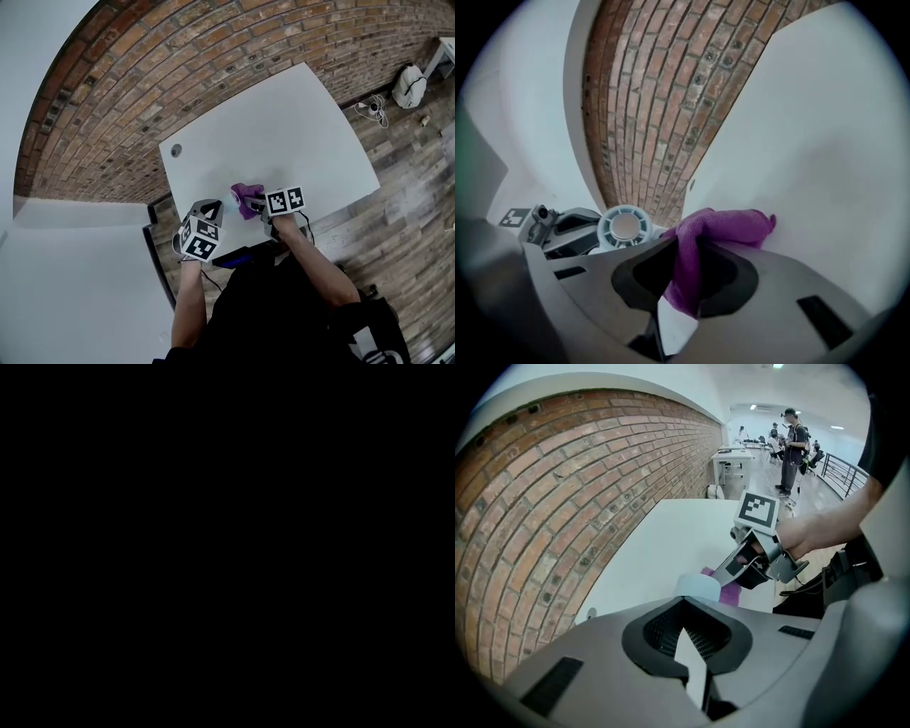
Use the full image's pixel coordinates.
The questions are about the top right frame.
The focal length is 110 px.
Distance of the purple cloth at column 718, row 229 from camera < 0.2 m?
Answer:
Yes.
Distance of the surface at column 707, row 185 from camera < 0.8 m?
Answer:
Yes.
Distance of the surface at column 765, row 141 from camera < 0.3 m?
Answer:
Yes.
Distance of the surface at column 770, row 169 from camera < 0.06 m?
Answer:
No.
Distance of the surface at column 759, row 106 from camera < 0.45 m?
Answer:
Yes.
Distance of the surface at column 641, row 249 from camera < 0.11 m?
Answer:
Yes.
i need the depth for the surface at column 624, row 202
I need it in m.
Answer:
That's 0.953 m.
